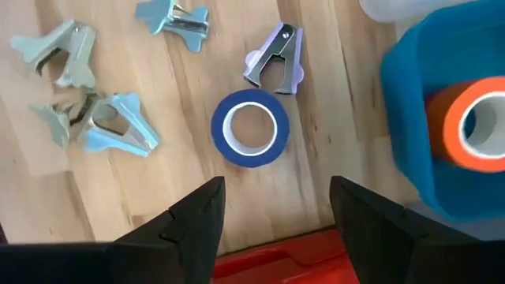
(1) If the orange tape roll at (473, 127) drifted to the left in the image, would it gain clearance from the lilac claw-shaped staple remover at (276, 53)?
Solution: no
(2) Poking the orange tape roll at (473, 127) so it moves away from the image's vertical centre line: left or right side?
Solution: left
